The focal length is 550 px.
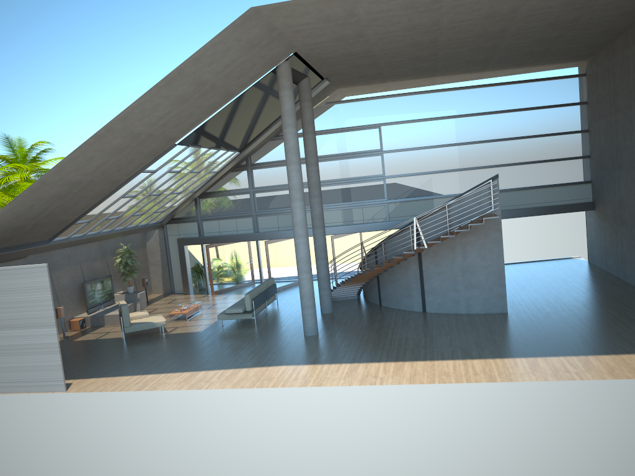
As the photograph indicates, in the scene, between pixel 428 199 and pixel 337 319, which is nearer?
pixel 337 319

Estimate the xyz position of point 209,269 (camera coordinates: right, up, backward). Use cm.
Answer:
(-417, -121, -2120)

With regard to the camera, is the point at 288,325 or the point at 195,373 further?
the point at 288,325

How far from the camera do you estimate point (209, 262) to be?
21.2 m

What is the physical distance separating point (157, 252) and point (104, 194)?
27.2ft

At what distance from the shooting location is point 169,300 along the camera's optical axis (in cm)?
2106

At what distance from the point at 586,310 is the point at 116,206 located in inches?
519

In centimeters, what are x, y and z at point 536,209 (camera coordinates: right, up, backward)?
(769, 101, -1928)

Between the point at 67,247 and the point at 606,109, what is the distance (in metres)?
17.1

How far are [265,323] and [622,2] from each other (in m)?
11.9

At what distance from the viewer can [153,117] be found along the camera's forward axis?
38.8 feet

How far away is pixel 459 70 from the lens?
1821 cm

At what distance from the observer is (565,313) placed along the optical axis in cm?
1383

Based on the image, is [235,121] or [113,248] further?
[113,248]

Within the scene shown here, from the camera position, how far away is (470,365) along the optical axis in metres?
10.8

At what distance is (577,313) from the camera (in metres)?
13.7

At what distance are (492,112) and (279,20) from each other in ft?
35.4

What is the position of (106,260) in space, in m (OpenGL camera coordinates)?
(-7.66, -0.80, -19.94)

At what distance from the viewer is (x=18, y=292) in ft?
38.1

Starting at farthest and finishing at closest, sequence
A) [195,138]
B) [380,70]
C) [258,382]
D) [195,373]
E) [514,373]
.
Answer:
1. [380,70]
2. [195,138]
3. [195,373]
4. [258,382]
5. [514,373]

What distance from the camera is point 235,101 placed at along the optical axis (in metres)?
14.0

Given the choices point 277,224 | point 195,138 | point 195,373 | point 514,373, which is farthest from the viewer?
point 277,224

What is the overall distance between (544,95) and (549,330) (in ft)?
33.0
